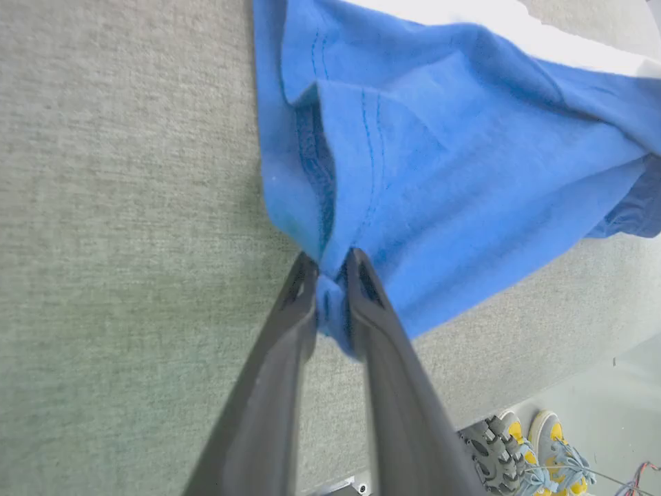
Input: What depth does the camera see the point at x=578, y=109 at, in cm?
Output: 17.7 cm
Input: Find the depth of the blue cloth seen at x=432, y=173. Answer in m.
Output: 0.148 m
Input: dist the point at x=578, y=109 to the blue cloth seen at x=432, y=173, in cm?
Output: 10.0 cm
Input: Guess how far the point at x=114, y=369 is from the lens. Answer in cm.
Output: 10.1 cm
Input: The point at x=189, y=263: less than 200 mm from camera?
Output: yes
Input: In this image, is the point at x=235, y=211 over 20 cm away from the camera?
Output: no
